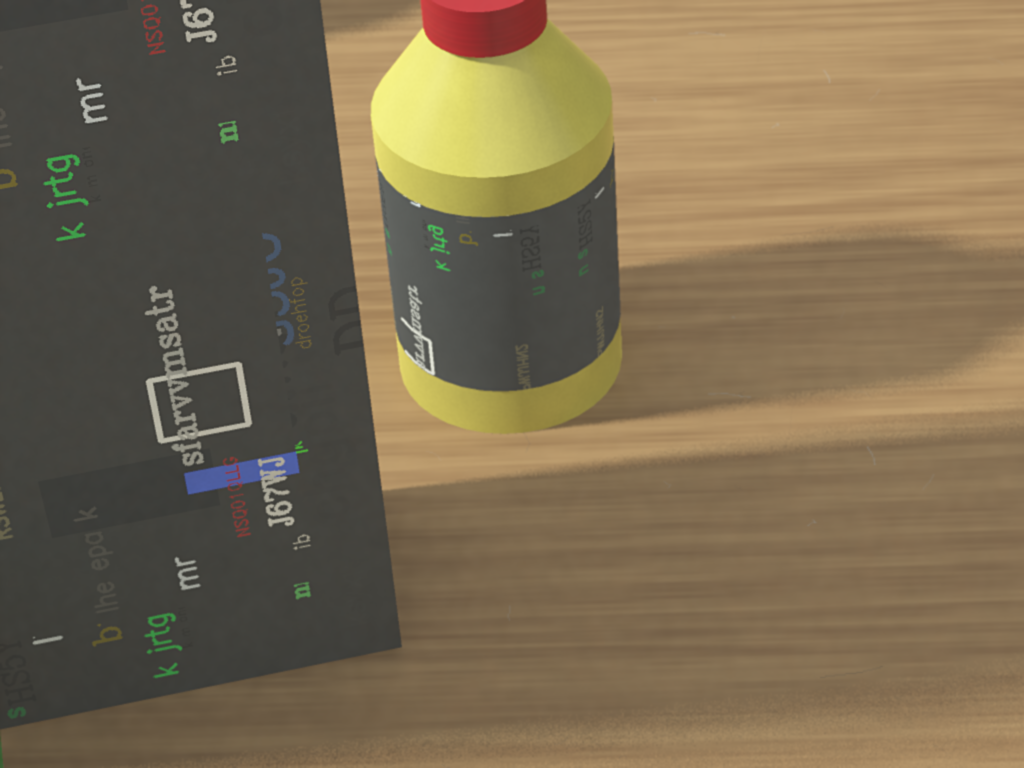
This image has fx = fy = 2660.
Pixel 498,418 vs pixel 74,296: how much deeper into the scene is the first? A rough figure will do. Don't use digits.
One hundred forty-one millimetres.
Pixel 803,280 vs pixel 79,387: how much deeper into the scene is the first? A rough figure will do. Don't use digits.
One hundred sixty-seven millimetres.
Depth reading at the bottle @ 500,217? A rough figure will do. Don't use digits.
Six hundred thirty-nine millimetres.
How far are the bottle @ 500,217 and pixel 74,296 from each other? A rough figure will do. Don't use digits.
One hundred thirty-one millimetres.
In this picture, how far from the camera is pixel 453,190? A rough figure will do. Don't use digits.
Six hundred thirty-six millimetres.
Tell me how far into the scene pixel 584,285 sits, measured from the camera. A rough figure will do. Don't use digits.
Six hundred sixty-five millimetres.
